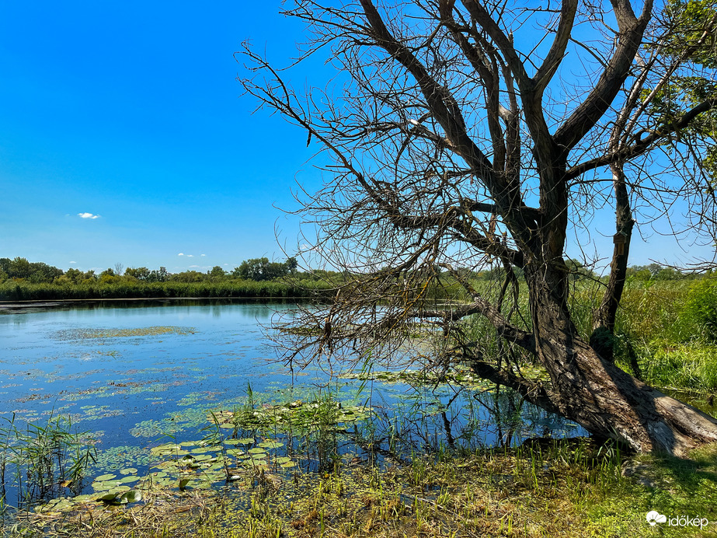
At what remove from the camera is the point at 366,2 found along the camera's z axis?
3674 mm

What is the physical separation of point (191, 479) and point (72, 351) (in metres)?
9.22

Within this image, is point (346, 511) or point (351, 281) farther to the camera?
point (351, 281)

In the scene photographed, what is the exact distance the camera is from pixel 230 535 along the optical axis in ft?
9.36

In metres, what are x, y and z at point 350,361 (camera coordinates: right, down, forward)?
(-0.07, 0.79, 3.72)

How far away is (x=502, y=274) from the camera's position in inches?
163

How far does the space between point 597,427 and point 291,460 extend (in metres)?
2.83

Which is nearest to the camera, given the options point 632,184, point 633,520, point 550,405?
point 633,520

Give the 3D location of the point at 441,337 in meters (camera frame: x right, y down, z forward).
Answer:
(0.81, 0.67, 4.24)

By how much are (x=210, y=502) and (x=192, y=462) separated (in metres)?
0.86

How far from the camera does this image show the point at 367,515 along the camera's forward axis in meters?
3.08

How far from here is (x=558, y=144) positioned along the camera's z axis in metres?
3.72

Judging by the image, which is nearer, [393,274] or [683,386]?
[393,274]

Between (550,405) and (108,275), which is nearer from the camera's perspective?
(550,405)

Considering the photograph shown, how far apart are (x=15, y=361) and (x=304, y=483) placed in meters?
9.34

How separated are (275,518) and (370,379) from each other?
452 centimetres

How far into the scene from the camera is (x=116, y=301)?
34625mm

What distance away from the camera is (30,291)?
33594 mm

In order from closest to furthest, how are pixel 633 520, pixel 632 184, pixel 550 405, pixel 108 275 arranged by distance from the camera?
pixel 633 520
pixel 632 184
pixel 550 405
pixel 108 275

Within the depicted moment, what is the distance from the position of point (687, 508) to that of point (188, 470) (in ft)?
12.6

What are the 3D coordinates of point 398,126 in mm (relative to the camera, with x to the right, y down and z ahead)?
(340, -1198, 3654)

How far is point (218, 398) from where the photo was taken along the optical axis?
652cm

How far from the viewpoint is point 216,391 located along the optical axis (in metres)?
6.96
